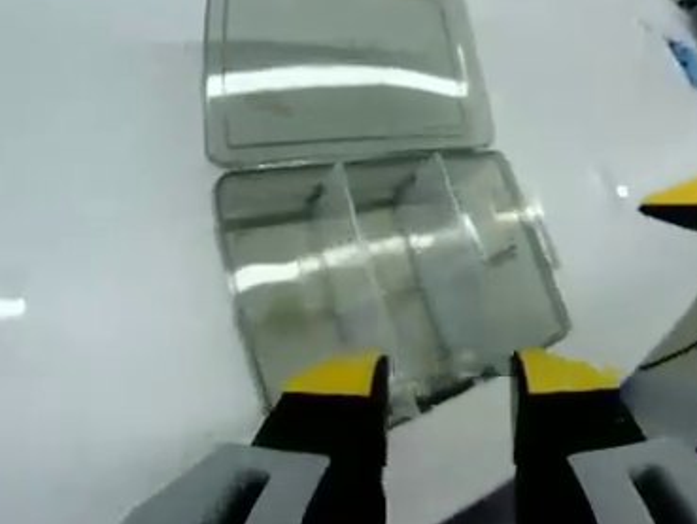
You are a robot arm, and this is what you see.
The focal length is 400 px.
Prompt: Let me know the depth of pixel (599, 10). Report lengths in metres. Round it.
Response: about 0.49 m

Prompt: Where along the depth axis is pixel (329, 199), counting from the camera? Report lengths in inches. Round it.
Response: about 7 in

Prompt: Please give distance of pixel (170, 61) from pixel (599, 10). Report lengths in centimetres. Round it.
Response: about 68 cm

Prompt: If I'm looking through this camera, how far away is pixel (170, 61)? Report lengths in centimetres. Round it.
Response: about 21 cm

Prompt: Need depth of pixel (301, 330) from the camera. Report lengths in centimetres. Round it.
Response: about 20 cm

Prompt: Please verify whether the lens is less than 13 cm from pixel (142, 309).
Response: no

